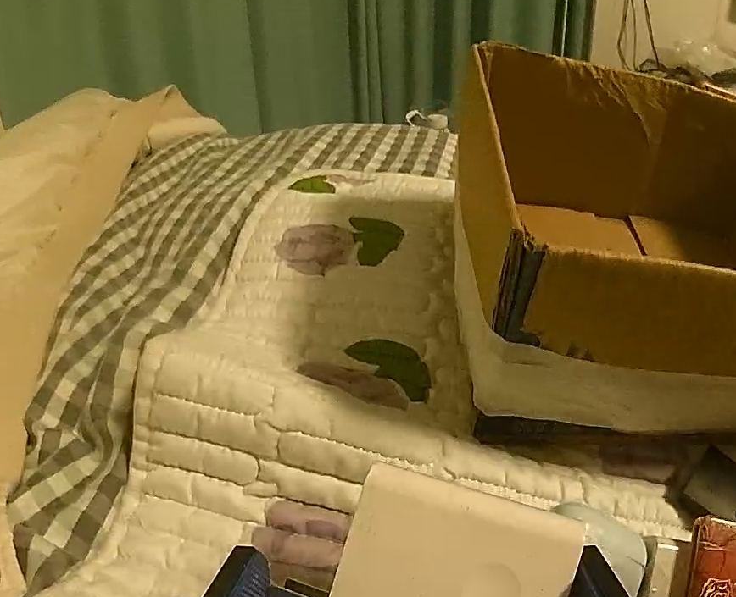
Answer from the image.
The distance between the camera and point x=437, y=67 comes out to 202.3 cm.
Of point x=193, y=143 and point x=582, y=400, the camera is farther from point x=193, y=143.
From the viewpoint of this photo, point x=303, y=549 is 16.8 cm away.
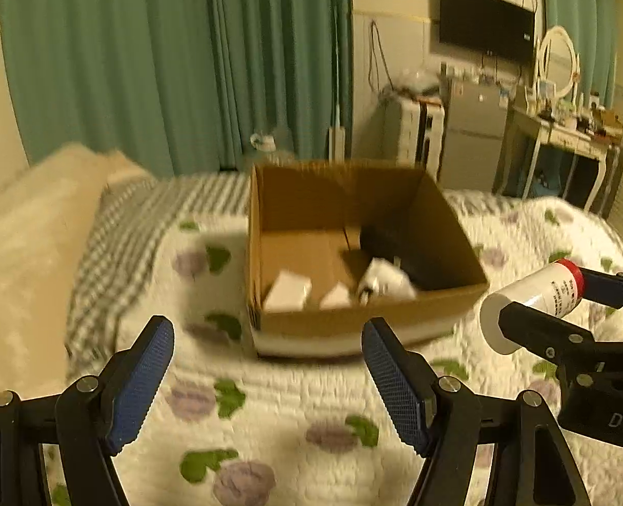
The distance between the camera and point x=135, y=378 comes out to 7.6 cm.
Of point x=417, y=107 and point x=252, y=43, the camera is farther from point x=252, y=43.
From the viewpoint of this photo, point x=363, y=464 is 23.0 cm away.
